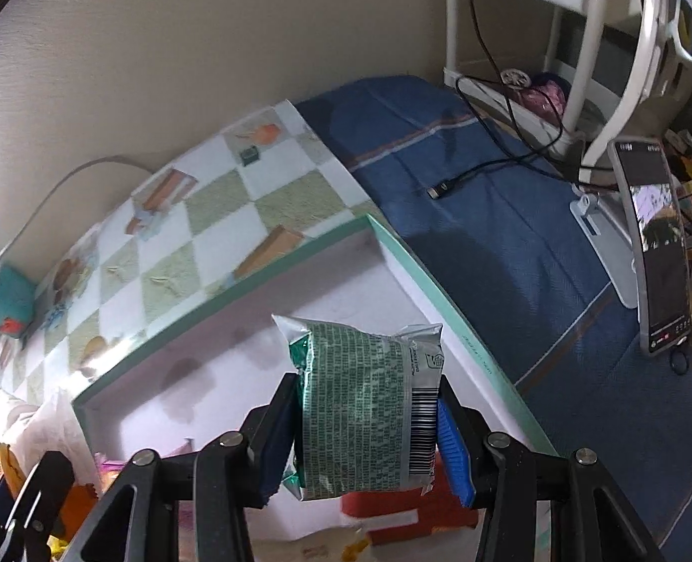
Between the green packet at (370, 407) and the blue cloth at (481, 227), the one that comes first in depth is the green packet.
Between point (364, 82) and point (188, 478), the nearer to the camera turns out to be point (188, 478).
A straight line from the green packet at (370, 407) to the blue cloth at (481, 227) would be 18.1cm long.
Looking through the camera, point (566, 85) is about 37.7cm away.
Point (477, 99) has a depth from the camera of 34.1cm.
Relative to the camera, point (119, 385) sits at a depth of 18.6cm.
